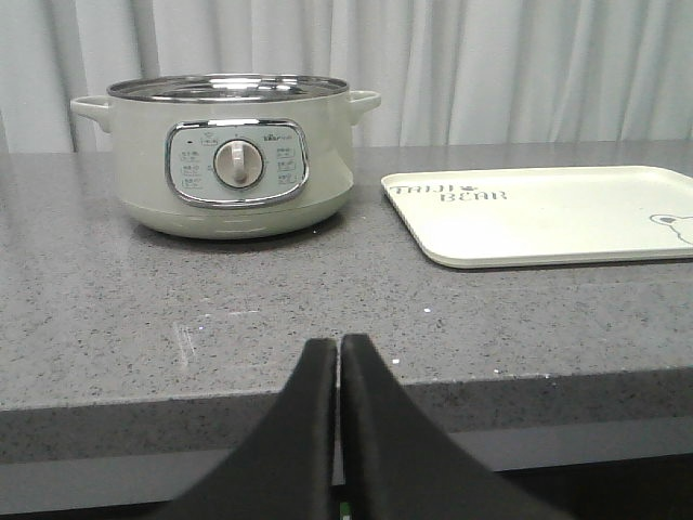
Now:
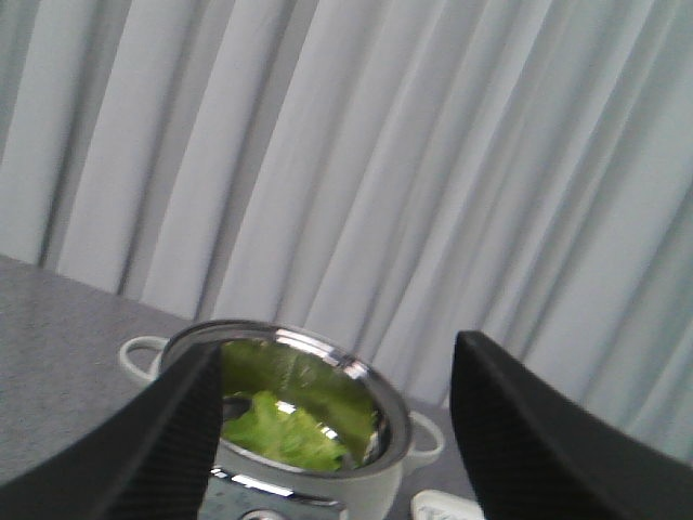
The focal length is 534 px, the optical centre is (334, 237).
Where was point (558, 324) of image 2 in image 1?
[477, 32]
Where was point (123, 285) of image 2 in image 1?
[76, 147]
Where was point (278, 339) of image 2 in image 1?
[214, 86]
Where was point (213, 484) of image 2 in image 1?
[181, 136]
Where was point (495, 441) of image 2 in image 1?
on the gripper
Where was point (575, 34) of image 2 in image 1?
out of view
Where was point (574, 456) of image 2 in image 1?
on the gripper
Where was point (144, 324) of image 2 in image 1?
[106, 160]
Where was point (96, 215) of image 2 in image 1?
[21, 85]
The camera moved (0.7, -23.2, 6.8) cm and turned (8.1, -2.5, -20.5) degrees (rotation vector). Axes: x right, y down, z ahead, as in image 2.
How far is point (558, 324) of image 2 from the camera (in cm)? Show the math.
Same point in image 1: (477, 32)
Lens distortion: small
Without the rotation = (477, 32) rotated by (-8.1, 2.5, 20.5) degrees = (545, 175)
Parallax in y = 175 − 324 = -149 px
Pixels from centre = 175 − 237 = -62 px
Depth = (focal length × move down − pixels from centre × move ahead) ÷ parallax = (534 × (-23.2) − (-62) × 6.8) ÷ (-149) = (-12388.8 − (-421.6)) ÷ (-149) = -11967.2 ÷ (-149) = 80.3 cm
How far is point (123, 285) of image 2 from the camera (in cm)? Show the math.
Same point in image 1: (76, 147)
Lens distortion: small
Without the rotation = (76, 147) rotated by (-8.1, 2.5, 20.5) degrees = (142, 146)
Parallax in y = 146 − 285 = -139 px
Pixels from centre = 146 − 237 = -91 px
Depth = (focal length × move down − pixels from centre × move ahead) ÷ parallax = (534 × (-23.2) − (-91) × 6.8) ÷ (-139) = (-12388.8 − (-618.8)) ÷ (-139) = -11770 ÷ (-139) = 84.7 cm
